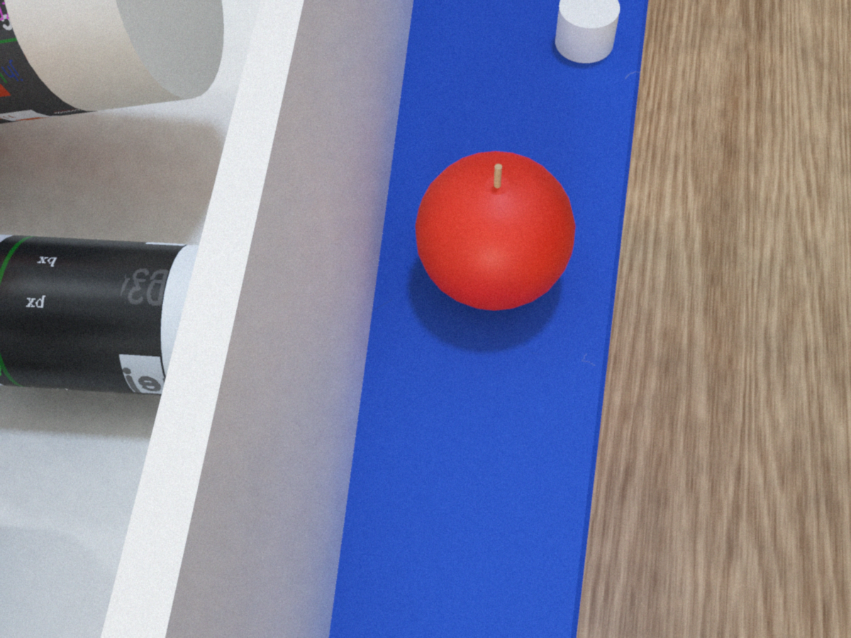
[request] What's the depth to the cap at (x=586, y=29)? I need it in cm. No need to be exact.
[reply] 42 cm
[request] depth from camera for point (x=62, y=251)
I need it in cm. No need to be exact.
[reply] 32 cm
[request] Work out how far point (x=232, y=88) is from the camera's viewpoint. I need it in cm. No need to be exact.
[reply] 43 cm
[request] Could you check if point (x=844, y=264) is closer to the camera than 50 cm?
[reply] no
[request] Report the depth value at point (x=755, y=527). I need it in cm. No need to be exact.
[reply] 96 cm
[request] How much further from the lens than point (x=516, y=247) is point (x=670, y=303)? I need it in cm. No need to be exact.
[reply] 77 cm
